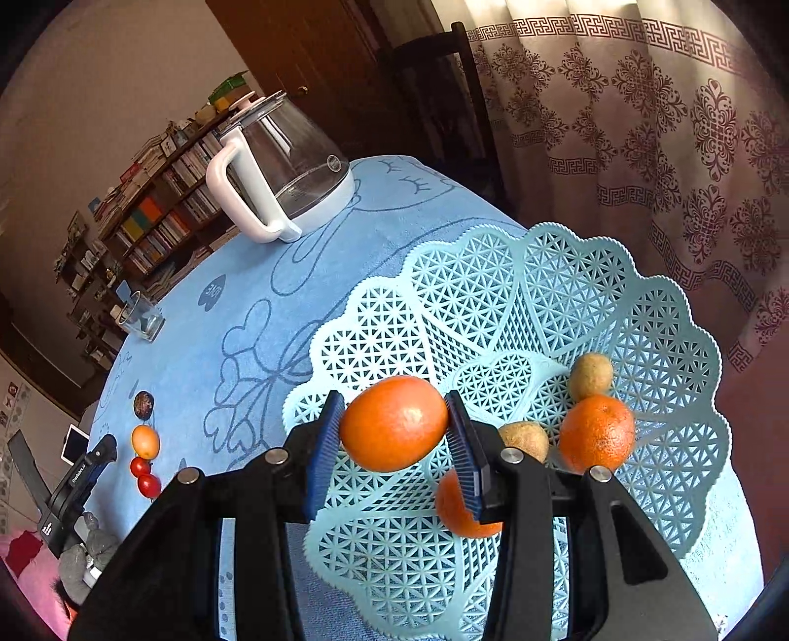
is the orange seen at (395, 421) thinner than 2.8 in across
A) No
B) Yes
B
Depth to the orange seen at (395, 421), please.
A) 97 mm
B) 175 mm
A
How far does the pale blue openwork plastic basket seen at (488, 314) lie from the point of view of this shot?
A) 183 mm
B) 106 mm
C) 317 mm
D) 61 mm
A
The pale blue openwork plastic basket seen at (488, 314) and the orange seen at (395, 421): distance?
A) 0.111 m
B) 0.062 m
A
